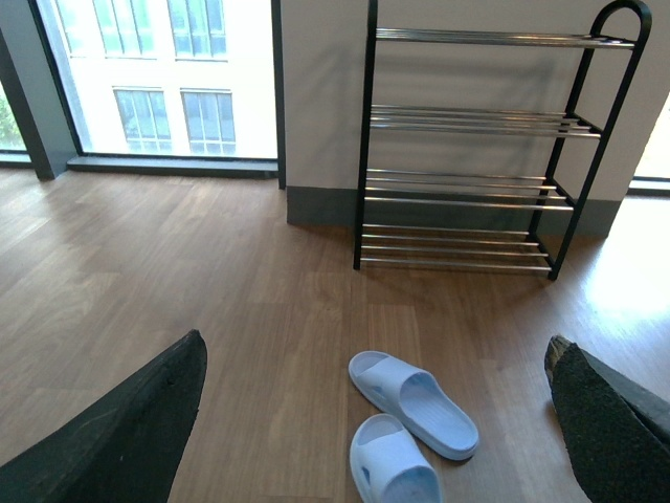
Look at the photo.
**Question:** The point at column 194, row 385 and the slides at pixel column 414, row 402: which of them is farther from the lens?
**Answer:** The slides at pixel column 414, row 402.

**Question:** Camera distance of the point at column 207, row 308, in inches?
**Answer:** About 34.8 inches.

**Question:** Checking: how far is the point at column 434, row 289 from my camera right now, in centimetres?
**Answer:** About 96.1 centimetres.

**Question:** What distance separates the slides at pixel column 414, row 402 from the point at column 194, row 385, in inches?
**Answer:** About 25.3 inches.

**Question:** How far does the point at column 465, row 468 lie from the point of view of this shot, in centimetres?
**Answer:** About 61.3 centimetres.

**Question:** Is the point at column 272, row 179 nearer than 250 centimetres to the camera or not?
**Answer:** Yes.

